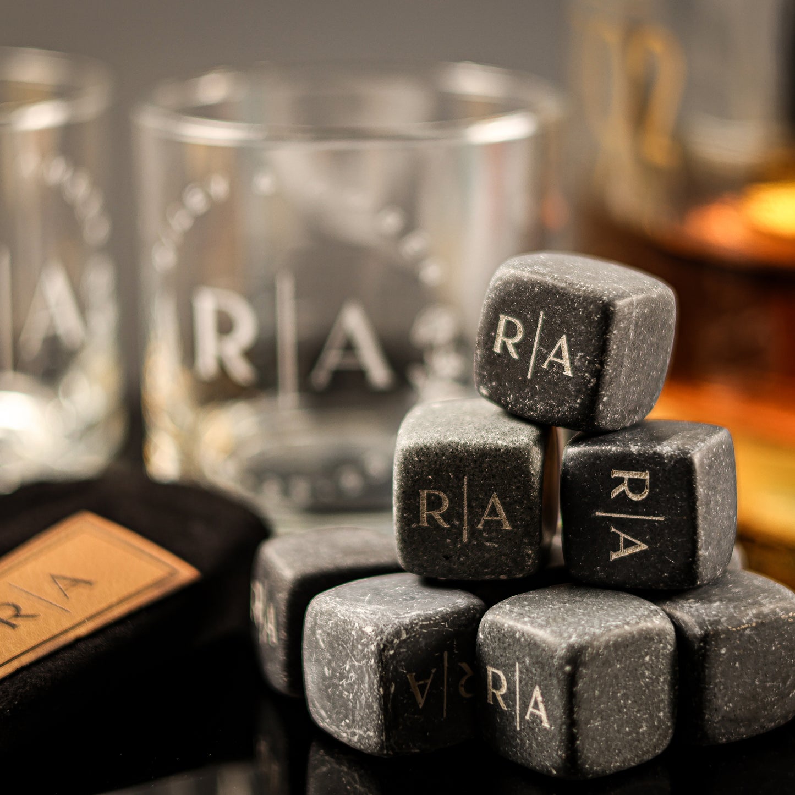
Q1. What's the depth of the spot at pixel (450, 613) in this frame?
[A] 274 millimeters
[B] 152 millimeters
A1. A

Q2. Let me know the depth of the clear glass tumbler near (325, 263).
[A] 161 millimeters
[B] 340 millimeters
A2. B

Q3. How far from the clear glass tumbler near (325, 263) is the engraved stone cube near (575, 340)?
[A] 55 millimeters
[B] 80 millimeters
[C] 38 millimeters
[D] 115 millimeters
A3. B

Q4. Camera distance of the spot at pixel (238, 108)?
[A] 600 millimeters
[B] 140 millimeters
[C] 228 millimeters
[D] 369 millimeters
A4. D

